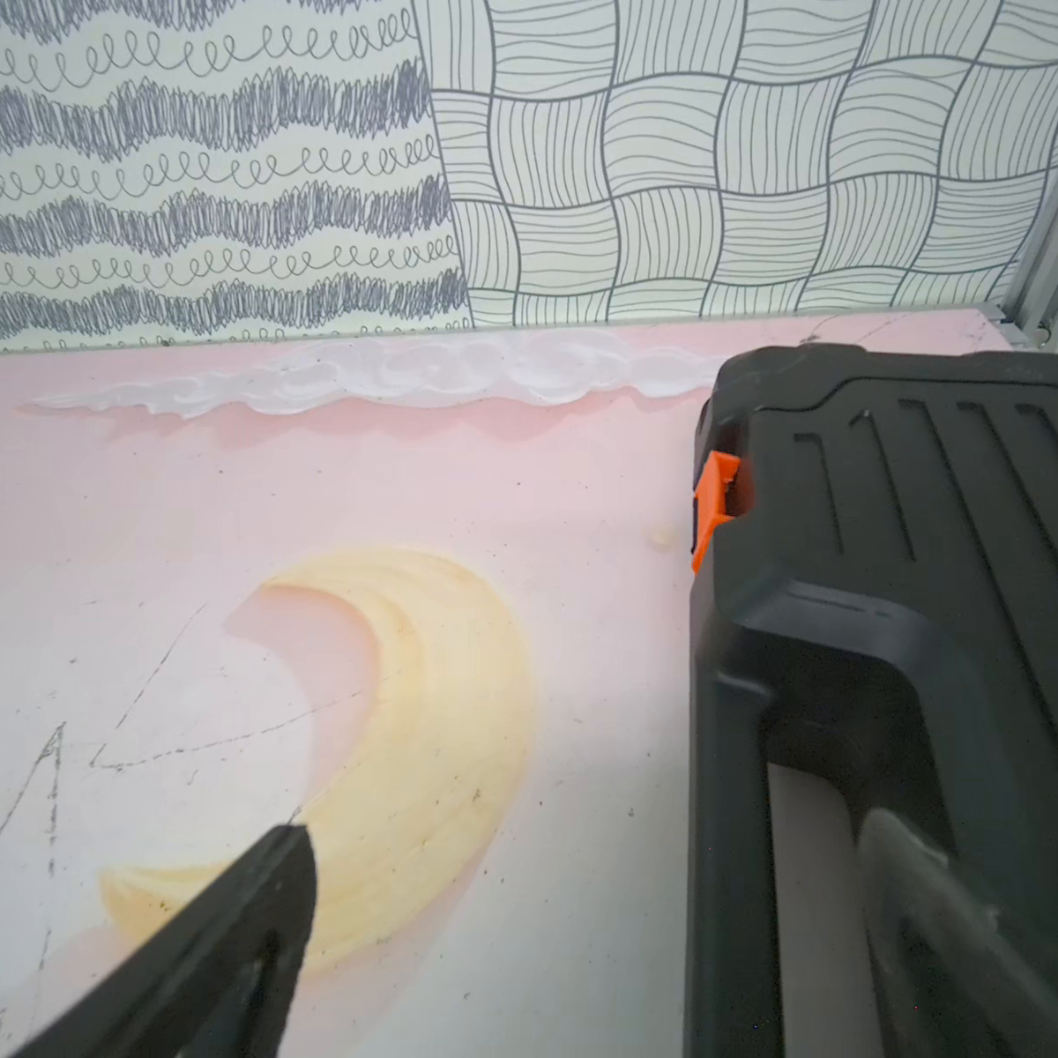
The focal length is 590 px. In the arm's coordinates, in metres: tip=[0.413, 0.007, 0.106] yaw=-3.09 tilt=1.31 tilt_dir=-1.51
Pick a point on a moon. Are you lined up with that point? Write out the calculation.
Moon: pixel (409, 809)
Spot straight below the gripper: (601, 1001)
Offset right in the picture ≈ -0.061 m
Offset up in the picture ≈ 0.047 m
Picture right, in the arm's axes = (cos(yaw), sin(yaw)) = (cos(-3.09), sin(-3.09)) = (-0.999, -0.052)
Picture up, in the arm's axes = (-sin(yaw), cos(yaw)) = (0.052, -0.999)
Move = offset right × picture right + offset up × picture up = -0.061 × (-0.999, -0.052) + 0.047 × (0.052, -0.999) = (0.063, -0.044) m
Goal = tip + move = (0.413, 0.007) + (0.063, -0.044) = (0.476, -0.037) m
Distance to move = √(0.063² + (-0.044)²) = 0.077 m
Lined up (within 0.02 m)? 0.077 ≥ 0.02, so no
